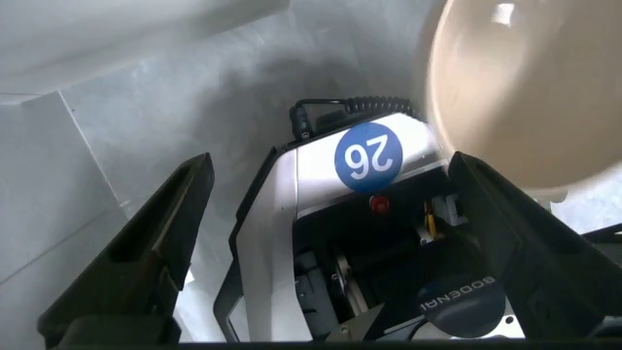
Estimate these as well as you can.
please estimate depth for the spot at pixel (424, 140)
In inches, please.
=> 17.0 in
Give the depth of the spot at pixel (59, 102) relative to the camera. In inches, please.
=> 21.7 in
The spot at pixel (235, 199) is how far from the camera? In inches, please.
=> 26.1 in
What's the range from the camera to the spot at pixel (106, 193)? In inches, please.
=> 23.9 in
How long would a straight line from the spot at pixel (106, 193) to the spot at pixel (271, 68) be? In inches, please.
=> 15.7 in
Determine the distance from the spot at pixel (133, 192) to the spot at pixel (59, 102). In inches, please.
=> 7.9 in
